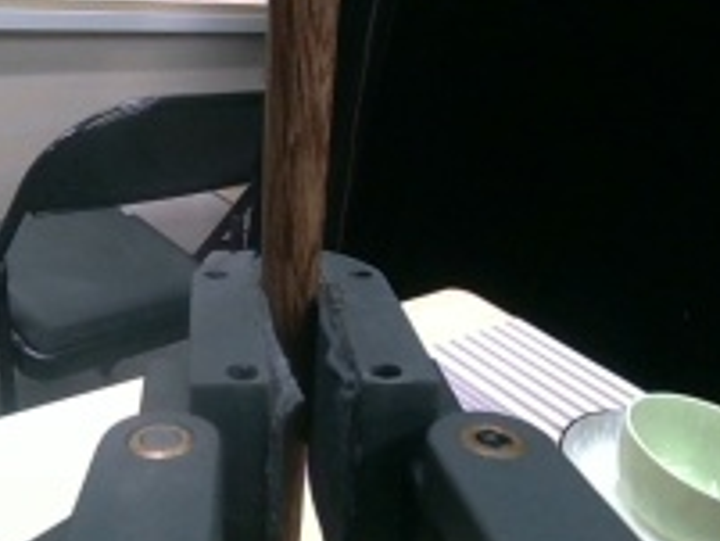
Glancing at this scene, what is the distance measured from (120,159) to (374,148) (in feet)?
3.048

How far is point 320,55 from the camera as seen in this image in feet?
0.277

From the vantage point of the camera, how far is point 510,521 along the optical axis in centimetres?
6.5

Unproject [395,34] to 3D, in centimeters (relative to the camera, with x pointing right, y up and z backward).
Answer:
(6.8, 50.2, -169.1)

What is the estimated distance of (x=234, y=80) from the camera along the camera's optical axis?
6.326 ft

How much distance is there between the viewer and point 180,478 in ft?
0.211

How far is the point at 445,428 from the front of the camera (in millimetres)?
78

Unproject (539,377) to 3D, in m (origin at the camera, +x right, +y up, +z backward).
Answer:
(0.158, -0.098, -0.753)

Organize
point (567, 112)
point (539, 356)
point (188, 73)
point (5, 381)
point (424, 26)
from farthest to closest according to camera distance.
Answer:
1. point (188, 73)
2. point (424, 26)
3. point (567, 112)
4. point (5, 381)
5. point (539, 356)

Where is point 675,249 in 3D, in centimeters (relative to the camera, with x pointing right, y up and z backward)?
(51.2, 3.6, -141.4)

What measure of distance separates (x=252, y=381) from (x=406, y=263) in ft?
5.600

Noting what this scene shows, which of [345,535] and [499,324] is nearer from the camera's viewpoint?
[345,535]

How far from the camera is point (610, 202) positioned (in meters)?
1.470

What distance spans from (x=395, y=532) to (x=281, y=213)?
3.7 centimetres

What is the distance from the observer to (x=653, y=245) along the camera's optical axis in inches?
56.50

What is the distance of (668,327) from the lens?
56.75 inches

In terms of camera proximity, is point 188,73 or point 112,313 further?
point 188,73

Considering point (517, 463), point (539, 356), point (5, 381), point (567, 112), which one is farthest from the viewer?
point (567, 112)

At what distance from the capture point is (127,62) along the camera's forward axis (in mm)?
1658

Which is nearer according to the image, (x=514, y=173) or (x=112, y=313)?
(x=112, y=313)

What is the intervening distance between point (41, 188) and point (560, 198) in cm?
98.6

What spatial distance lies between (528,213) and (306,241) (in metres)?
1.517

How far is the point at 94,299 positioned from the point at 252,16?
39.60 inches
